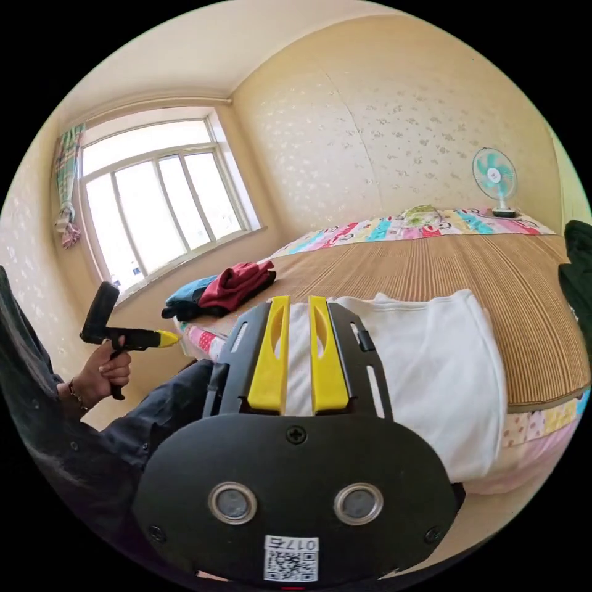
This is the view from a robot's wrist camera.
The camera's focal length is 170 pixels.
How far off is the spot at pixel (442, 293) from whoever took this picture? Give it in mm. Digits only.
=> 358
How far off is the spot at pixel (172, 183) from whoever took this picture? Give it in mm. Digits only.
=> 1418
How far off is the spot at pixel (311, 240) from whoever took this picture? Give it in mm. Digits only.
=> 1623
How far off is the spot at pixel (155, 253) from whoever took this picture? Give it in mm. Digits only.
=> 1420
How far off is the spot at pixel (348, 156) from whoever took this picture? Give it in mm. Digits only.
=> 1331
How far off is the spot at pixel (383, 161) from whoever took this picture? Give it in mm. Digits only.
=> 1175
